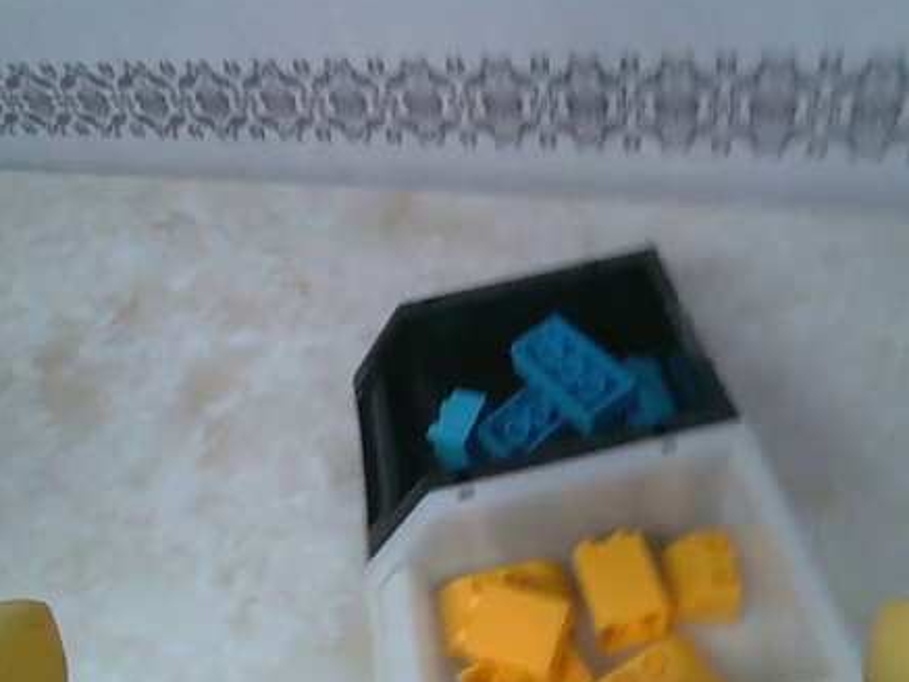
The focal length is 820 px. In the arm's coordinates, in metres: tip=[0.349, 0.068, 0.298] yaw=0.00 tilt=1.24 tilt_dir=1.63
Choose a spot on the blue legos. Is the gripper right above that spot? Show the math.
Blue legos: at (556, 375)
Going straight down, the gripper lands: below the picture
Offset right in the picture ≈ 0.008 m
Offset up in the picture ≈ 0.248 m
Picture right, in the arm's axes = (cos(yaw), sin(yaw)) = (cos(0.00), sin(0.00)) = (1.000, 0.000)
Picture up, in the arm's axes = (-sin(yaw), cos(yaw)) = (0.000, 1.000)
Move = offset right × picture right + offset up × picture up = 0.008 × (1.000, 0.000) + 0.248 × (0.000, 1.000) = (0.008, 0.248) m
Target = tip + move = (0.349, 0.068) + (0.008, 0.248) = (0.357, 0.316) m
Distance to move = √(0.008² + 0.248²) = 0.248 m
Lined up (within 0.02 m)? 0.248 ≥ 0.02, so no
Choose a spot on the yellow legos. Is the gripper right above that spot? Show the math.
Yellow legos: at (598, 606)
Going straight down, the gripper lands: below the picture
Offset right in the picture ≈ 0.015 m
Offset up in the picture ≈ 0.126 m
Picture right, in the arm's axes = (cos(yaw), sin(yaw)) = (cos(0.00), sin(0.00)) = (1.000, 0.000)
Picture up, in the arm's axes = (-sin(yaw), cos(yaw)) = (0.000, 1.000)
Move = offset right × picture right + offset up × picture up = 0.015 × (1.000, 0.000) + 0.126 × (0.000, 1.000) = (0.015, 0.126) m
Target = tip + move = (0.349, 0.068) + (0.015, 0.126) = (0.364, 0.194) m
Distance to move = √(0.015² + 0.126²) = 0.127 m
Lined up (within 0.02 m)? 0.127 ≥ 0.02, so no
